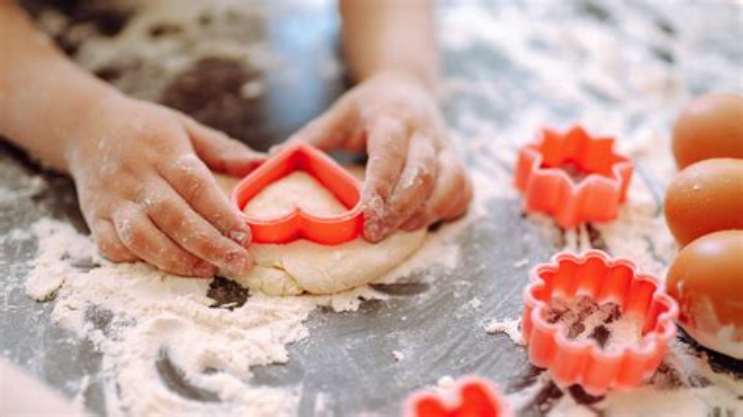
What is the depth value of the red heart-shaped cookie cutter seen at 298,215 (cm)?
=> About 58.3 cm.
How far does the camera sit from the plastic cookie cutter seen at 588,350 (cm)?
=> It's roughly 53.1 cm from the lens.
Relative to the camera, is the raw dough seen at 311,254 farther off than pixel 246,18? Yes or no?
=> No
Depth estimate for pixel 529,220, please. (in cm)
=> 63.8 cm.
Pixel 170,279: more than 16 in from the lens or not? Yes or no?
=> Yes
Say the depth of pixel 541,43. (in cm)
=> Maybe 79.6 cm.
